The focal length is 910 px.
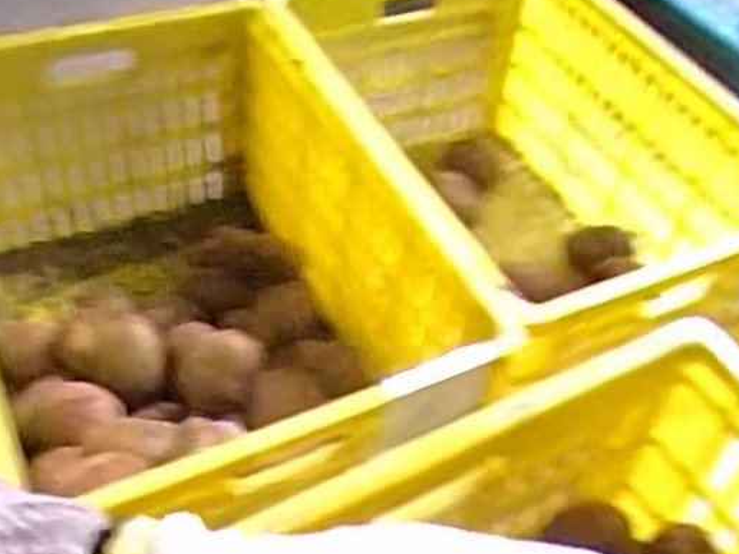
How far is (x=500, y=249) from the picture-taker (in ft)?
3.50

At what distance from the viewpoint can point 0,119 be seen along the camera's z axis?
0.86m

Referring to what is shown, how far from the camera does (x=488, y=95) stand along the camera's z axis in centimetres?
119.4

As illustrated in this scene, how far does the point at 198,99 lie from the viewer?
928 millimetres

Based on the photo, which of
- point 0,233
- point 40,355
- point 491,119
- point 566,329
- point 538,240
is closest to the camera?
point 566,329

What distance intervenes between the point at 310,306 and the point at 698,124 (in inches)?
17.58

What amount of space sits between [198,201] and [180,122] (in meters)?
0.11

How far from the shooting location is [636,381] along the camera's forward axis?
0.48 metres

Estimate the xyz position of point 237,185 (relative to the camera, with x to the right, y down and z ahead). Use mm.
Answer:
(-149, -103, 1033)

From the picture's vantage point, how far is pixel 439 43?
113.4 cm

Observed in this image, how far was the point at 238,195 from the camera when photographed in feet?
3.40

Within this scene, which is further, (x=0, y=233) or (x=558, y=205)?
(x=558, y=205)

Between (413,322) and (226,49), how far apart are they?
37.2cm

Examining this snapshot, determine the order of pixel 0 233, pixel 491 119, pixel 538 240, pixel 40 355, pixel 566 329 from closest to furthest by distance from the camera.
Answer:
pixel 566 329 → pixel 40 355 → pixel 0 233 → pixel 538 240 → pixel 491 119

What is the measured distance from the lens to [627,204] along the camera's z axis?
1041 millimetres

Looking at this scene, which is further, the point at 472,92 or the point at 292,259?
the point at 472,92

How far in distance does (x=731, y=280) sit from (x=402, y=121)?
46.2 cm

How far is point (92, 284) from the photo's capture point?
0.96 m

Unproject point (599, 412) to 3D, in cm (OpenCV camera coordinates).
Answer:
(12.4, 7.3, 48.6)

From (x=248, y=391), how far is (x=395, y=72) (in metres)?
0.51

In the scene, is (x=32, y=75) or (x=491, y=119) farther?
(x=491, y=119)

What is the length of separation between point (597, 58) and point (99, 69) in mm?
551

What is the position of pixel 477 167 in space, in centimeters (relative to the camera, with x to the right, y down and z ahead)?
(13.6, -13.9, 114.1)
